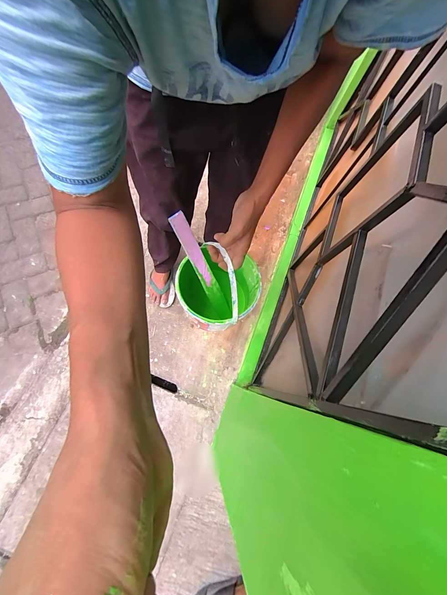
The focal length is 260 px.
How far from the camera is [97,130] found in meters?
0.189

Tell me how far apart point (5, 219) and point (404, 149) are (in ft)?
5.444

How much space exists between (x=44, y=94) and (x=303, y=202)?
46.63 inches

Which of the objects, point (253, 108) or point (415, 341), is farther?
point (253, 108)

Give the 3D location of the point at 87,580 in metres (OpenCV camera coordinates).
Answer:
(-0.038, 0.079, 0.076)

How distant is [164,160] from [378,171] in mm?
547

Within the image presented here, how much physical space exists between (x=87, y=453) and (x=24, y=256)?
1.456 meters

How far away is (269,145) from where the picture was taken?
38.4 cm

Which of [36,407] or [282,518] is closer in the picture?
[282,518]

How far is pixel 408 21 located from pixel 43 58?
1.096 feet

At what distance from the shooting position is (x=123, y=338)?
0.158 m

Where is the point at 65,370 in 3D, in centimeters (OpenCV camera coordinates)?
(-64.3, 29.3, 104.8)

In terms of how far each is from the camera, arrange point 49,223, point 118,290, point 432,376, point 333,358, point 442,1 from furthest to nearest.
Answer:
point 49,223 → point 333,358 → point 432,376 → point 442,1 → point 118,290

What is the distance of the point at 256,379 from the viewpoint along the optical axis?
874mm

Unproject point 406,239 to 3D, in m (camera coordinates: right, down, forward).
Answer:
(0.337, -0.110, 0.480)

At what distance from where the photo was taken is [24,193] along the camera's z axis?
1307mm

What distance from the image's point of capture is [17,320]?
1.152m

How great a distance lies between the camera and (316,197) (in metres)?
1.128

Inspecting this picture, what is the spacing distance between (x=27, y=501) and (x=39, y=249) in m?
1.021

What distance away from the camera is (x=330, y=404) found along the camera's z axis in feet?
1.274

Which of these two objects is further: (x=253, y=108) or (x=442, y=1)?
(x=253, y=108)

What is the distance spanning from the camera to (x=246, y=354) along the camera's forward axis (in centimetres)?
104.4

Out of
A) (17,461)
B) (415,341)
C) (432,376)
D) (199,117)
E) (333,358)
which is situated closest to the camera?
(432,376)
